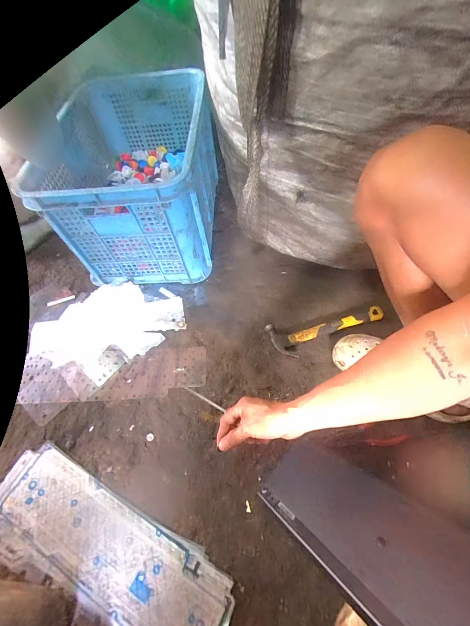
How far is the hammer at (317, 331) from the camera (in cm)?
67.1
